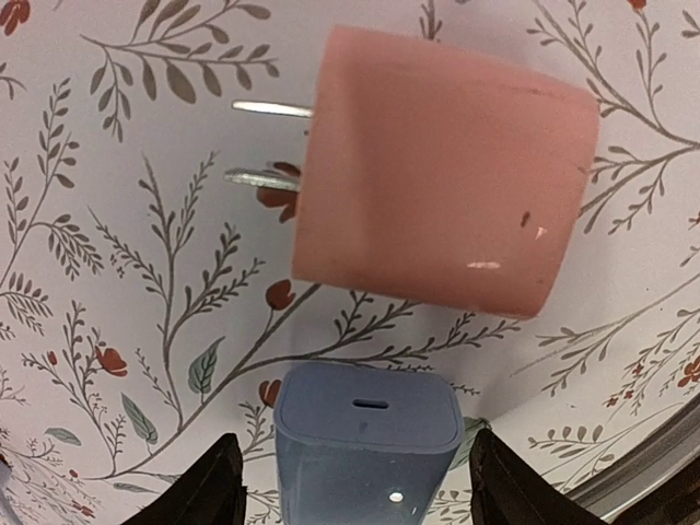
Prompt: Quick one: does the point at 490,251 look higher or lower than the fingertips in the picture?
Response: Higher

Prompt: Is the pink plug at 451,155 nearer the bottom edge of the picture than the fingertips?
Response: No

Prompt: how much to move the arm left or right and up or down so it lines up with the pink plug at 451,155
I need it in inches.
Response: Right 0.5 inches; up 3.1 inches

